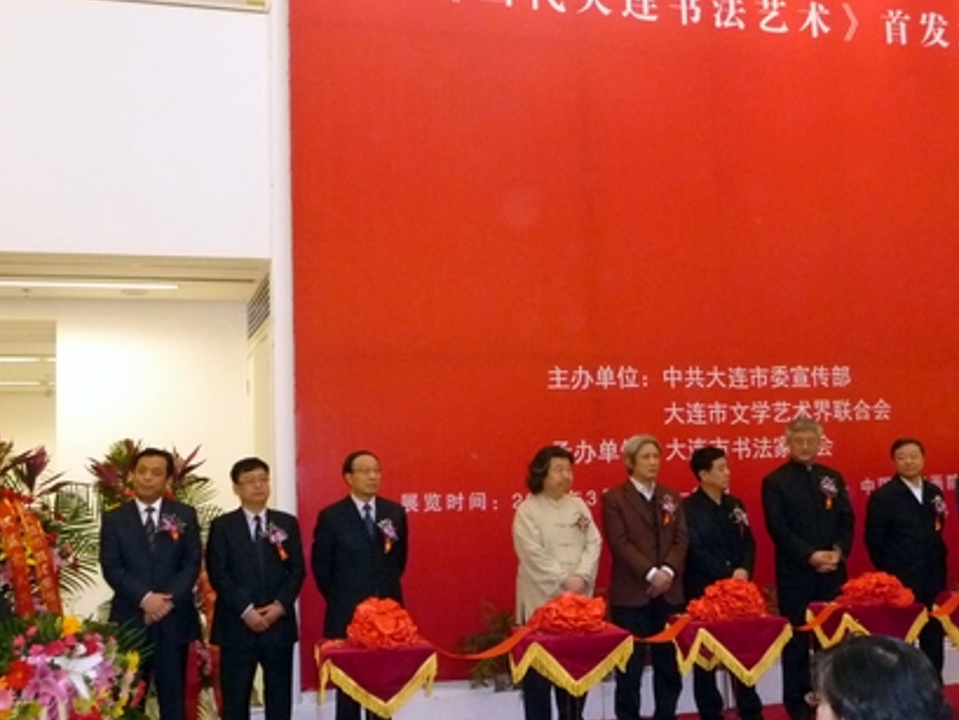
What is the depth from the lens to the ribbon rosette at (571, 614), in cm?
448.1
